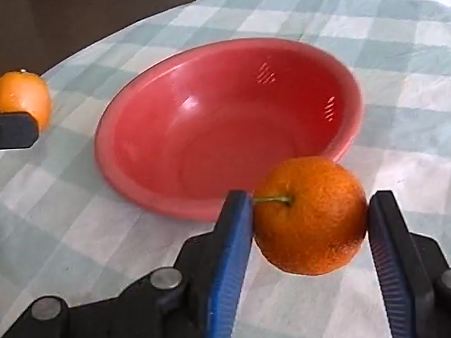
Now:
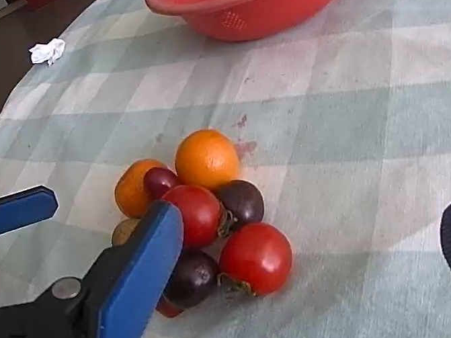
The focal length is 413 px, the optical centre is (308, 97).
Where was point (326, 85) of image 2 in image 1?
[258, 315]
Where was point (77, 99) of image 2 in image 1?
[22, 195]
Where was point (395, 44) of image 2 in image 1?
[343, 291]
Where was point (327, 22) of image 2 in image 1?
hidden
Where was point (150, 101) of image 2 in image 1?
[86, 243]
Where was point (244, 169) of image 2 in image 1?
out of view
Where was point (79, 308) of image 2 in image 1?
on the gripper
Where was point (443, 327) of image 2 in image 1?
out of view
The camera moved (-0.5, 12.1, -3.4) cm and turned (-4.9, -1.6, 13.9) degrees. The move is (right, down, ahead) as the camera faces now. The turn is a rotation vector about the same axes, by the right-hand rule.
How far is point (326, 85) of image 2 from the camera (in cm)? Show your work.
Same point in image 1: (258, 315)
Lens distortion: too large to triangulate
Depth by eye ≈ 26.4 cm
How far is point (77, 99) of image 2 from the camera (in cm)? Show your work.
Same point in image 1: (22, 195)
Lens distortion: too large to triangulate
Depth by eye ≈ 35.6 cm
